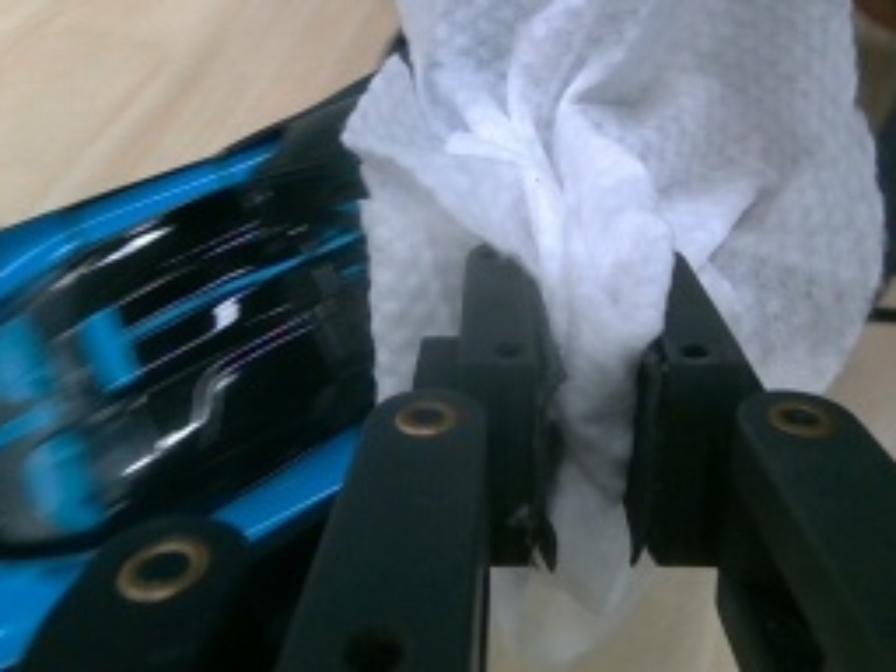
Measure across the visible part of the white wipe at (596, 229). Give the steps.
Real span ≈ 6.8 cm
Opposite edges: (367, 260), (881, 192)
Apparent span = sqrt((881 - 367)^2 + (260 - 192)^2) = 518 px
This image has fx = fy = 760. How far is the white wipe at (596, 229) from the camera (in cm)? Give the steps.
Distance from the camera = focal length * real span / apparent span = 760 * 6.8 / 518 = 10.0 cm
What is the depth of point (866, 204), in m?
0.10
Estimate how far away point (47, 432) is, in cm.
10.2
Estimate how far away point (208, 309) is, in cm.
10.4
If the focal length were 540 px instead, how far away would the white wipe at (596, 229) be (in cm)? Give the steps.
Distance from the camera = focal length * real span / apparent span = 540 * 6.8 / 518 = 7.1 cm
